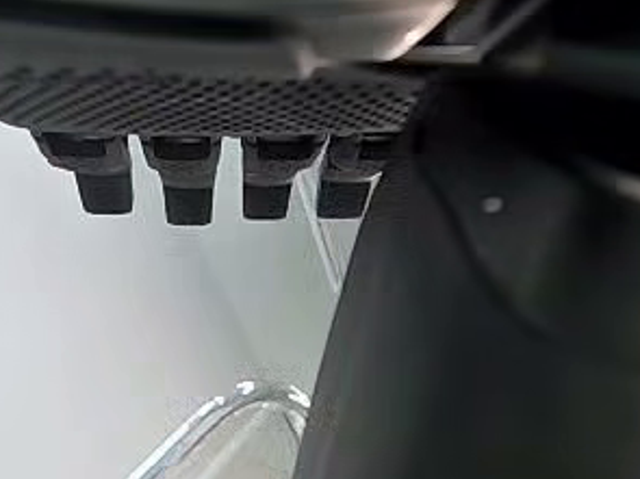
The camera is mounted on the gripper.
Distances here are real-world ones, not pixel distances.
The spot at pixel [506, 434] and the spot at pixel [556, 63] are 1.1 inches apart.
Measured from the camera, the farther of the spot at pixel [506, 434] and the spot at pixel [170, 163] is the spot at pixel [170, 163].
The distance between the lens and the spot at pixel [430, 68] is 2.4 inches.
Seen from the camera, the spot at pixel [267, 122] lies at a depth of 3.3 inches.
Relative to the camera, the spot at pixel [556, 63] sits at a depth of 2.1 inches.
